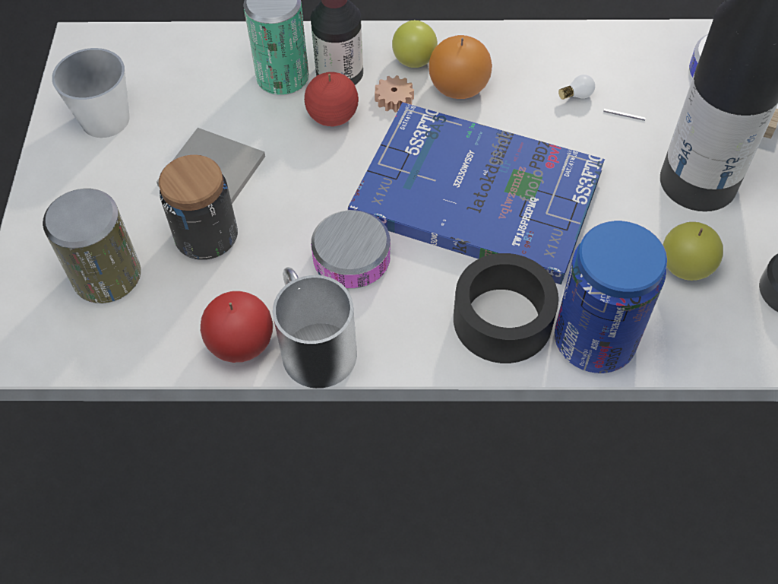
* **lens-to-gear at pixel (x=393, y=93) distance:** 117 centimeters
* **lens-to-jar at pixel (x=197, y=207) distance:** 98 centimeters
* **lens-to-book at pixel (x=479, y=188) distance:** 108 centimeters
